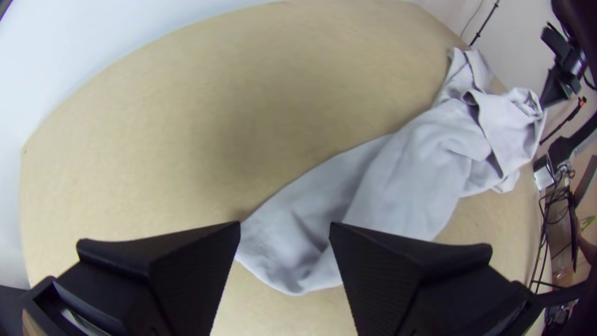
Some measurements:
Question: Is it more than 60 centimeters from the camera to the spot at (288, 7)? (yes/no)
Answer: no

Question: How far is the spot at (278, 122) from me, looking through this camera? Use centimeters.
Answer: around 20.5 centimeters

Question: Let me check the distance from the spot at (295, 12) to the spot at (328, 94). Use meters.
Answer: around 0.217 meters

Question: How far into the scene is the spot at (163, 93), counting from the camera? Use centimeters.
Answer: around 20.9 centimeters

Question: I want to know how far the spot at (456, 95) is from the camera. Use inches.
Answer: around 9.6 inches

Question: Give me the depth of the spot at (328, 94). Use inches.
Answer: around 8.9 inches

